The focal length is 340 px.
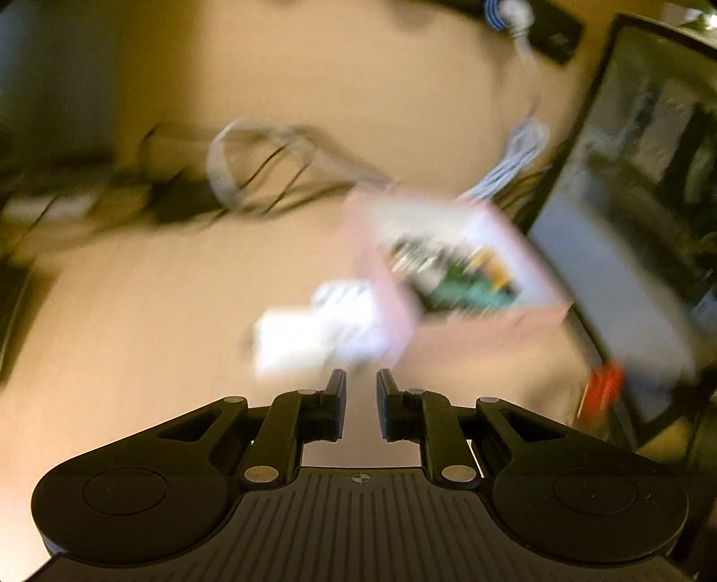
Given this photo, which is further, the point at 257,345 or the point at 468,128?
the point at 468,128

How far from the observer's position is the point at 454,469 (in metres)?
0.060

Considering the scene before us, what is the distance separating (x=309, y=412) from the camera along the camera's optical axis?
94 millimetres

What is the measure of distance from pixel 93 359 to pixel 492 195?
540mm

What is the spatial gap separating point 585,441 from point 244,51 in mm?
444

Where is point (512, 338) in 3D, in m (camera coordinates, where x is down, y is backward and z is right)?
(0.041, -0.304, 0.151)

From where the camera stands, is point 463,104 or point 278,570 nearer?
point 278,570

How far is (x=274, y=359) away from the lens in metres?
0.250

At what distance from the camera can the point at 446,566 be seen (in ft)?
0.121

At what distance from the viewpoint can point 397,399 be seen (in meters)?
0.103

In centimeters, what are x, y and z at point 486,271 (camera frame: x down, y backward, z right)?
(-3.0, -38.3, 15.4)

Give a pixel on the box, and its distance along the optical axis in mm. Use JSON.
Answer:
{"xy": [471, 321], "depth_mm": 255}

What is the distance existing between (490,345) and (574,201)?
0.249m

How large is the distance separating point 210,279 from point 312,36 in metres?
0.301

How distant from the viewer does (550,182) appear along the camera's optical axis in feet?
1.319

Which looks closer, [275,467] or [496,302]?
[275,467]

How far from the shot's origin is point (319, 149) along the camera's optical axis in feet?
1.349

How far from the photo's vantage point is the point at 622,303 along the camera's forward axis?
0.982 ft
